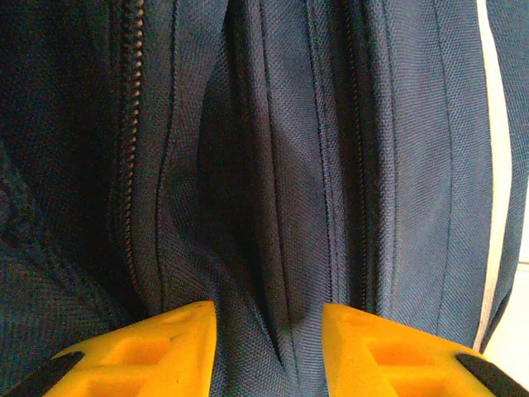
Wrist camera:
**Where does the zip seen at (128, 125) sit, left or right, with respect to the gripper?**
left

